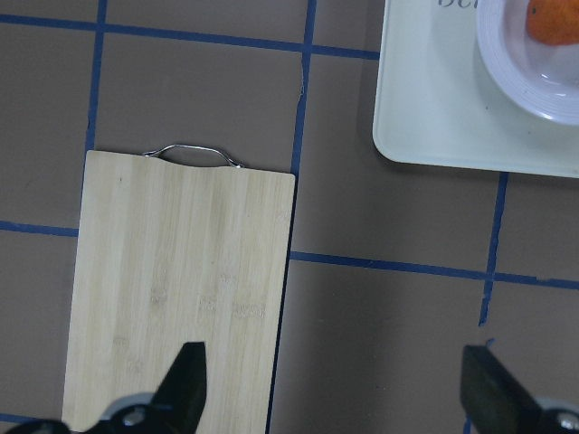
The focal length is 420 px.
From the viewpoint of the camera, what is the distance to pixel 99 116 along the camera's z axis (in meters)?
0.485

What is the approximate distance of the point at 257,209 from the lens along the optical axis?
0.476 metres

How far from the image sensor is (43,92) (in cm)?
48.4

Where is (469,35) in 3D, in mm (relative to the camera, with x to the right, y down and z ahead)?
(200, -207, 473)

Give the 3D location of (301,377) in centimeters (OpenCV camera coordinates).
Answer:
(1.2, 18.7, 49.4)

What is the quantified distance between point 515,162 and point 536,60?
11.8 cm

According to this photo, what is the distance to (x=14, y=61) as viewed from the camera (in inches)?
19.04

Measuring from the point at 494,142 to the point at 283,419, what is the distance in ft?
1.328

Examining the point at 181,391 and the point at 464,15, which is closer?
the point at 181,391

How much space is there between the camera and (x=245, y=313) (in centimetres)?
48.0

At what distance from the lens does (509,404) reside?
0.112 m

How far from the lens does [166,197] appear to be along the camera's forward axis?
47.5 centimetres

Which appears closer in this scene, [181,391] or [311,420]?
[181,391]

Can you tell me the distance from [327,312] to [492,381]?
0.374 meters

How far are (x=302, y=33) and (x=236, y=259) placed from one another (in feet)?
0.881

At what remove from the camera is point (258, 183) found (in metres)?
0.475

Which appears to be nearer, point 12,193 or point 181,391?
point 181,391

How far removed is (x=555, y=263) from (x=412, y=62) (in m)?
0.283

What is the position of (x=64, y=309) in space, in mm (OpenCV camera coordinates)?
(-269, 108, 496)

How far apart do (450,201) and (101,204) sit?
0.397 m

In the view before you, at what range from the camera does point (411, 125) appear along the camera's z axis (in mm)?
477
